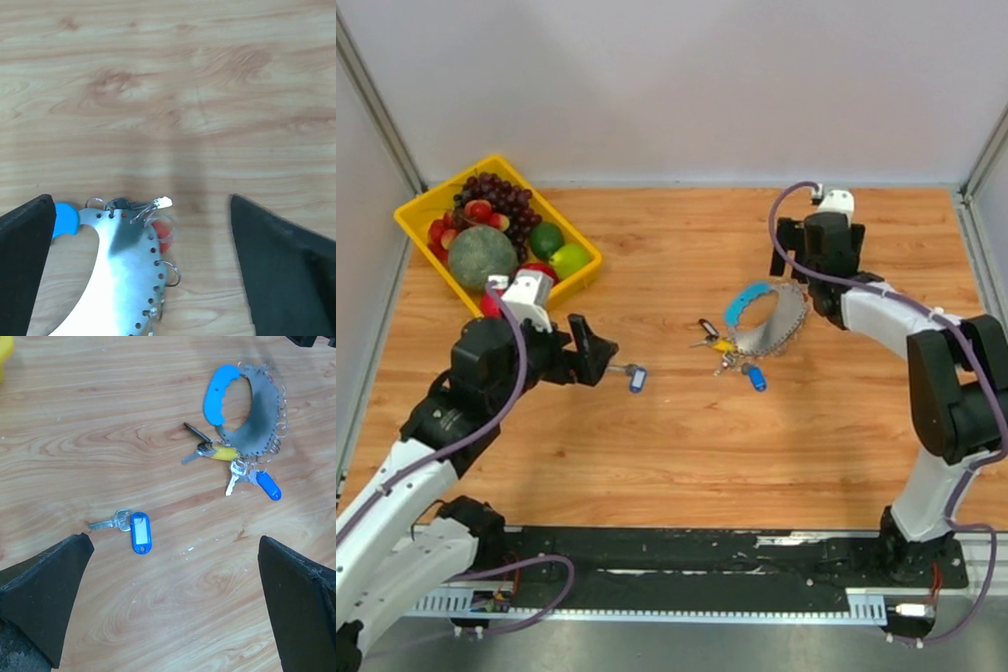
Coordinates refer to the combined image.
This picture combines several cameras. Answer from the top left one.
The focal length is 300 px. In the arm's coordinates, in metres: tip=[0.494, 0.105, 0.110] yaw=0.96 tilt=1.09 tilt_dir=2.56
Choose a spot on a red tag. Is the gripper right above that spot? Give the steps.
Red tag: pixel (164, 235)
Where the gripper would land: (140, 212)
Offset right in the picture: about 0.018 m
Offset up in the picture: about -0.018 m
Picture right, in the arm's axes = (cos(yaw), sin(yaw)) = (cos(0.96), sin(0.96)) = (0.574, 0.819)
Picture up, in the arm's axes = (-sin(yaw), cos(yaw)) = (-0.819, 0.574)
Move = offset right * picture right + offset up * picture up = 0.018 * (0.574, 0.819) + (-0.018) * (-0.819, 0.574) = (0.025, 0.004) m
Target = tip + move = (0.494, 0.105) + (0.025, 0.004) = (0.519, 0.109) m
Length of the move = sqrt(0.025^2 + 0.004^2) = 0.025 m
Lined up (within 0.02 m)? 0.025 >= 0.02, so no
